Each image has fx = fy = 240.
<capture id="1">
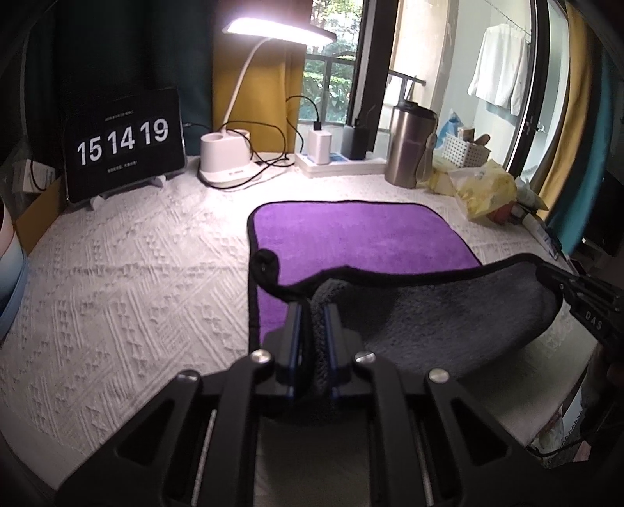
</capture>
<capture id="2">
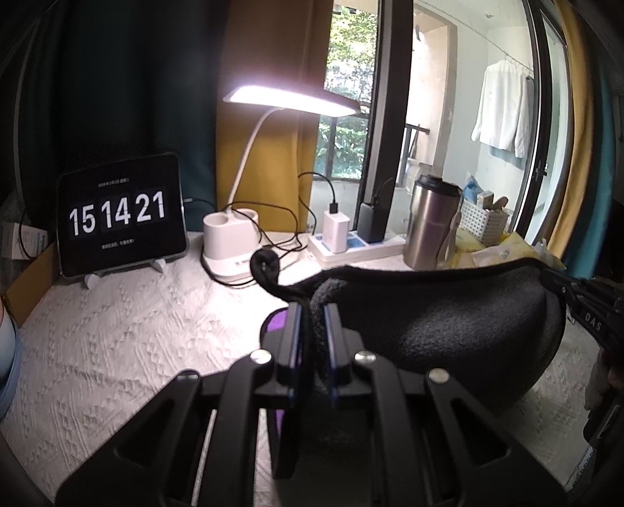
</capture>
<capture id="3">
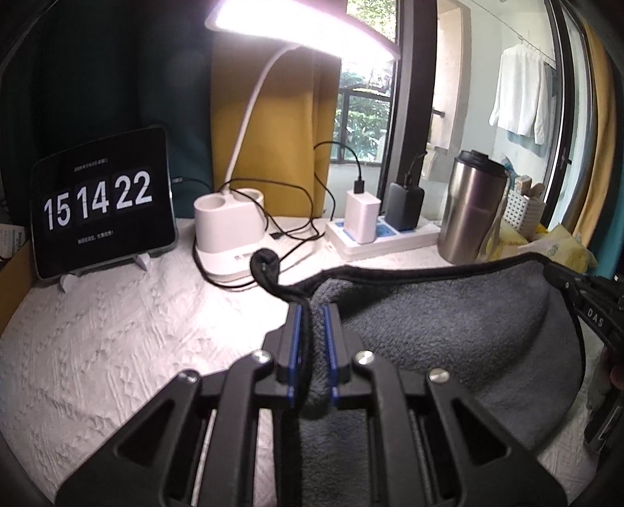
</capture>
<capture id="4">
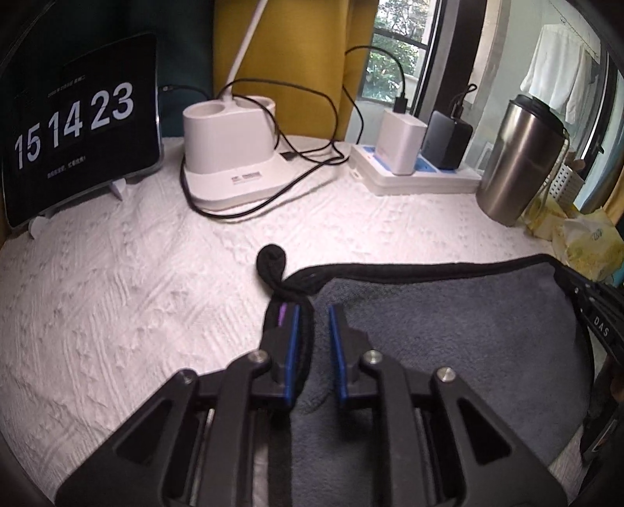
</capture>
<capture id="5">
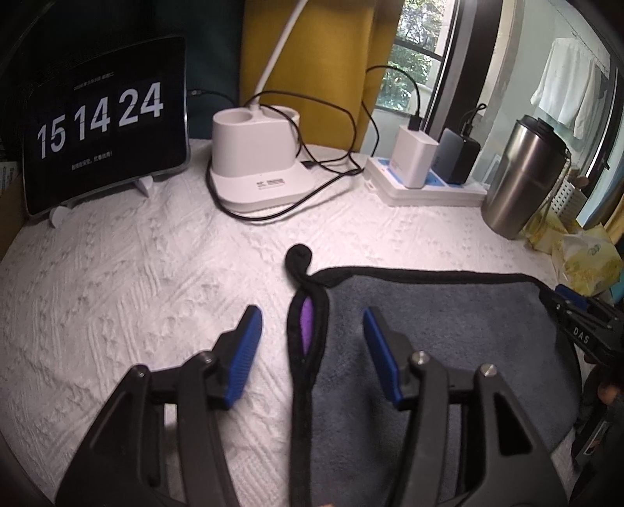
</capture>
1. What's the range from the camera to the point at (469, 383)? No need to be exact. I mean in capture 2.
4 inches
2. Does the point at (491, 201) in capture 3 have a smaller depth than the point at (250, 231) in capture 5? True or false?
false
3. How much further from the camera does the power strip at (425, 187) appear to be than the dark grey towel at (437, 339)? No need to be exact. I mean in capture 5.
4 inches
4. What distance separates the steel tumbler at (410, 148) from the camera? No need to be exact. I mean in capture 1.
15 inches
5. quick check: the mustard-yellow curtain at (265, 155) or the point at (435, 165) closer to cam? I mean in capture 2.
the mustard-yellow curtain at (265, 155)
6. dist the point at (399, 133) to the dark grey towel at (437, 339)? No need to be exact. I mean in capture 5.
8 inches
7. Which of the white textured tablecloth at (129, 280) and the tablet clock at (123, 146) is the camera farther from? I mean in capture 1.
the tablet clock
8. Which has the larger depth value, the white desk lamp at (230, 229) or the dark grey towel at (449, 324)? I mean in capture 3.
the white desk lamp
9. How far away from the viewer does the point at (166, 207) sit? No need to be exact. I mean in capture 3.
11 inches
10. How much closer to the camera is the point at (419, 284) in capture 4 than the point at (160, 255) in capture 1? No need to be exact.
3 inches
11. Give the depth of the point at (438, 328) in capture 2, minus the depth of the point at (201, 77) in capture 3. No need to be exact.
-4 inches
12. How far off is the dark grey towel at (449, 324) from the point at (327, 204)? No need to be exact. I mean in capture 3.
11 inches
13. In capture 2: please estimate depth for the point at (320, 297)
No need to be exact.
5 inches
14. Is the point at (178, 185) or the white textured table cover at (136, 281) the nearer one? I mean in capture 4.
the white textured table cover at (136, 281)
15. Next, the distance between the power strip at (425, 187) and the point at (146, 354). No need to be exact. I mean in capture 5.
12 inches
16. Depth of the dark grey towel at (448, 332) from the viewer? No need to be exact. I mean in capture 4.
5 inches
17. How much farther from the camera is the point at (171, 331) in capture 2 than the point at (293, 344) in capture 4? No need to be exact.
6 inches
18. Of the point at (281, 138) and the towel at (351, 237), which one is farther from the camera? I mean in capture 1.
the point at (281, 138)
